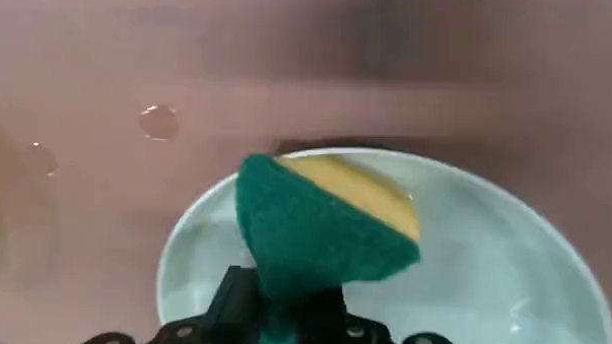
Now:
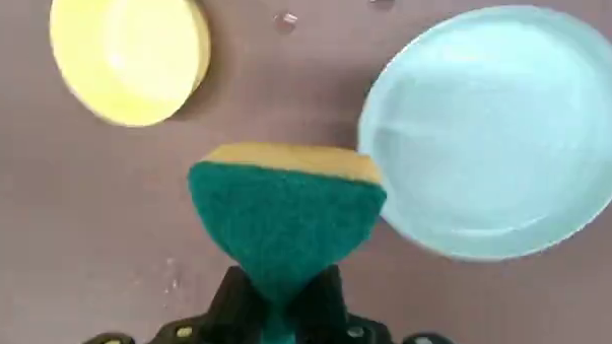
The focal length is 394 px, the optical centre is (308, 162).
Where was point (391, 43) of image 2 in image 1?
[189, 184]
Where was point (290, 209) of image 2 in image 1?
moved
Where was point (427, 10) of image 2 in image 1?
[228, 134]
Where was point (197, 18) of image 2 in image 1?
out of view
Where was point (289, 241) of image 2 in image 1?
moved
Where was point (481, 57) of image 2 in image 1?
hidden
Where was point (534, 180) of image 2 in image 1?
out of view
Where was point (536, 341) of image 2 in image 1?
out of view
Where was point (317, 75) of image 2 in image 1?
[105, 227]
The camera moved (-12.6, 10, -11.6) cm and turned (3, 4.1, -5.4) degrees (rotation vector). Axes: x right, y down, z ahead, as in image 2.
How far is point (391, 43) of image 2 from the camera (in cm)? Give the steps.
In image 1: (189, 184)
Lens distortion: small
Corrected for the turn = (189, 184) rotated by (-3, -4.1, 5.4) degrees = (154, 193)
Shift in x = 154 − 391 = -237 px
Pixels from centre = 154 − 308 = -154 px
Depth = (focal length × move right − pixels from centre × move ahead) / shift = (394 × (-12.6) − (-154) × (-11.6)) / (-237) = (-4964.4 − 1786.4) / (-237) = -6750.8 / (-237) = 28.5 cm
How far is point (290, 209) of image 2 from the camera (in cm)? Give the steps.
In image 1: it moved, so can't triangulate
Estimated depth ≈ 12.5 cm
